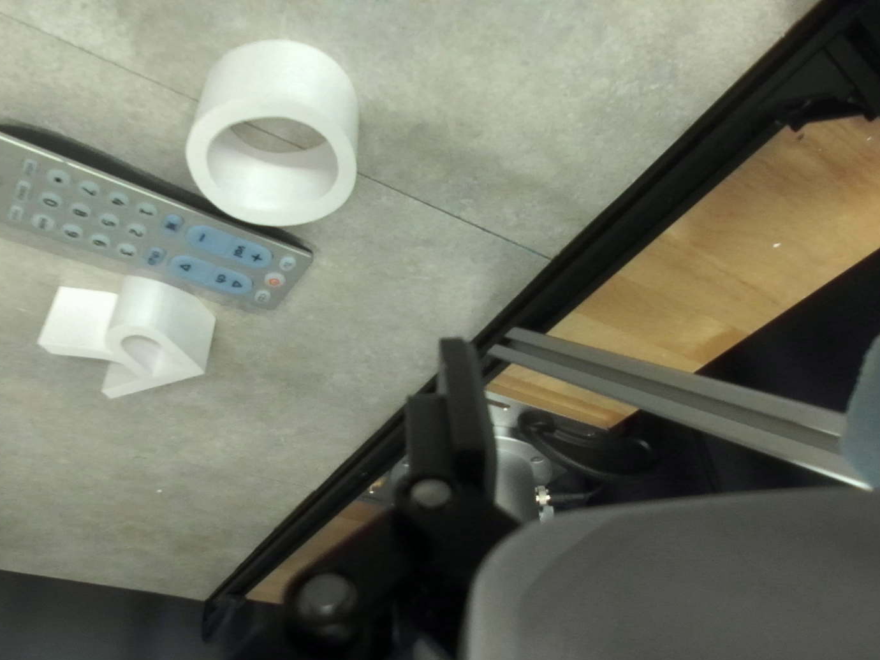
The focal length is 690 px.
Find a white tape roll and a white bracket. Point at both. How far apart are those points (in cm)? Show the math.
White tape roll: pixel (277, 80), depth ~ 25.3 cm
White bracket: pixel (141, 328), depth ~ 34.5 cm
Offset in the image plane ~ 12.3 cm
Depth offset = 34.5 - 25.3 = 9.2 cm
Straight-line distance = sqrt(offset in the image plane**2 + depth offset**2) = sqrt(12.3**2 + 9.2**2) = 15.4 cm
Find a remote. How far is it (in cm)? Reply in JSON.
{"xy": [39, 182], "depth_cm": 28.9}
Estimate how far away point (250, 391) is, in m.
0.461
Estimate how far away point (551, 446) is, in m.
0.480
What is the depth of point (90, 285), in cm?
37.7
